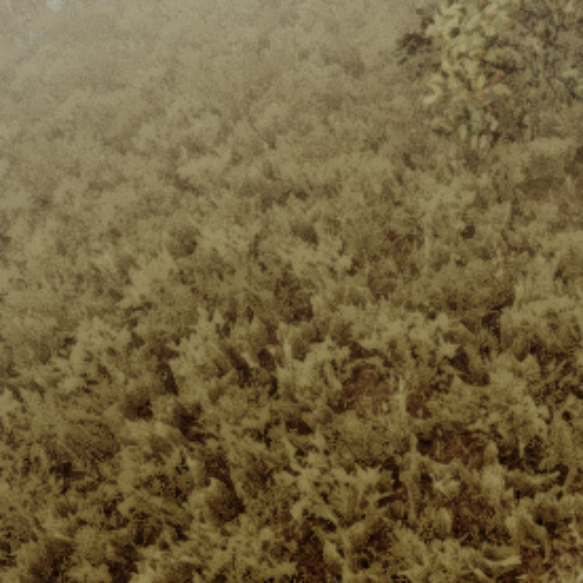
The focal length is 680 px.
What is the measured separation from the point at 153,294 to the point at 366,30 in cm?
416

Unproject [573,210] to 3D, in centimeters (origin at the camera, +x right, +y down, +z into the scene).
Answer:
(214, -63, 522)

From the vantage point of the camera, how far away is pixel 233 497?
474 cm

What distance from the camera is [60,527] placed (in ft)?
15.5

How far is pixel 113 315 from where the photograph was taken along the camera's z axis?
6.03 meters

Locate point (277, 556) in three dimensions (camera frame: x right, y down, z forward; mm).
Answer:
(-94, 1632, 4204)

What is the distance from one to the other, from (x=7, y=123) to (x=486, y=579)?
8.68 m

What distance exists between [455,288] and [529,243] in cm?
104

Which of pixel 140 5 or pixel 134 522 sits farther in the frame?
pixel 140 5

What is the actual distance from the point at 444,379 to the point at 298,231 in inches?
90.0

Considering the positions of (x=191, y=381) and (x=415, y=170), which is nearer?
(x=191, y=381)

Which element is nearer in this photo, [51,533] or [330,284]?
[51,533]

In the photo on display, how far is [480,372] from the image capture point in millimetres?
4564

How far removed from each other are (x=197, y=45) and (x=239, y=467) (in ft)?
23.6

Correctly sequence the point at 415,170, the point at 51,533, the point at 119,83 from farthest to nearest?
the point at 119,83 > the point at 415,170 > the point at 51,533

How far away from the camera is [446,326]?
4518 millimetres

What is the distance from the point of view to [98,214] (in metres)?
7.01

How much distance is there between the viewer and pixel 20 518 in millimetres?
4834

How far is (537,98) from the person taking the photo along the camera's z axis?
20.9 ft

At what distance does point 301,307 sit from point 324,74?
9.86 ft

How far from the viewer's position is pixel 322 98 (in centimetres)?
730

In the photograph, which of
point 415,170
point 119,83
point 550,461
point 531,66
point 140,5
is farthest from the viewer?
point 140,5

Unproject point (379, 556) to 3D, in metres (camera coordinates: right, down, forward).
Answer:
(0.52, 1.61, 4.16)
